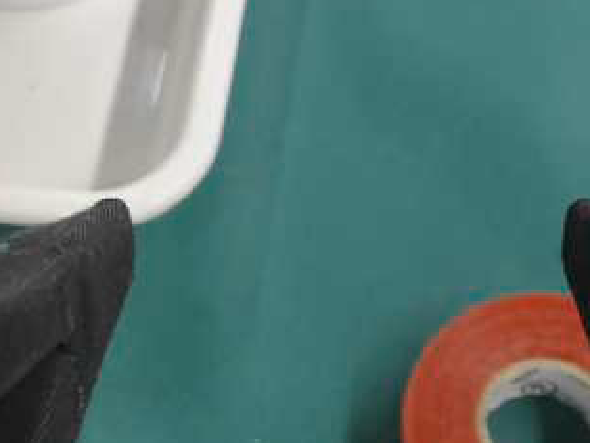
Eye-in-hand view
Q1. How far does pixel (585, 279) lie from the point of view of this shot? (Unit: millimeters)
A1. 155 mm

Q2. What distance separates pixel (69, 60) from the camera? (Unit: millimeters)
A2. 385 mm

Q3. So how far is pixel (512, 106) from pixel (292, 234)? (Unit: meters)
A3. 0.082 m

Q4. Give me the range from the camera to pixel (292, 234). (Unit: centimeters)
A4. 35.7 cm

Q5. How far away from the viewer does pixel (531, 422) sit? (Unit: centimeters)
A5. 32.7 cm

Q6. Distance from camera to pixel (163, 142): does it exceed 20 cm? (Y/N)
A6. Y

